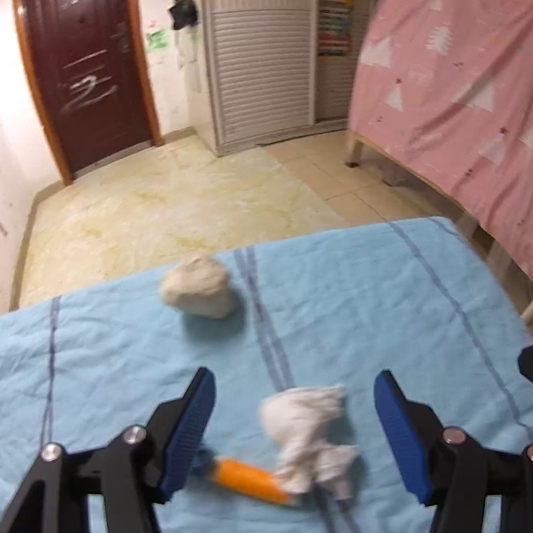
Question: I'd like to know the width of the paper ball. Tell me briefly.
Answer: For the paper ball, the width is 2.2 inches.

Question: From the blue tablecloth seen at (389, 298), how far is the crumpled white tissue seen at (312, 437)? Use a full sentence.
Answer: Measured in 3D, the distance from the blue tablecloth to the crumpled white tissue is 5.6 inches.

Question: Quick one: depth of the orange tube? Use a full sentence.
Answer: From the lens, the orange tube is about 6.2 inches away.

